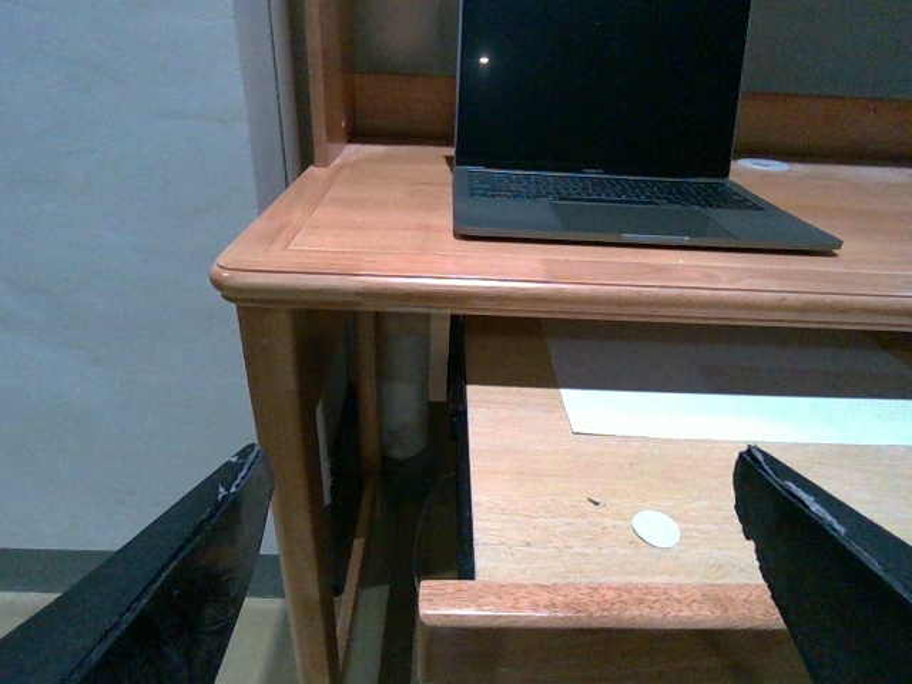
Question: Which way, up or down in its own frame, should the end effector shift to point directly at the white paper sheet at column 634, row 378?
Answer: down

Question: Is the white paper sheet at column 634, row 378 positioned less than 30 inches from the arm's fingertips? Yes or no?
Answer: yes

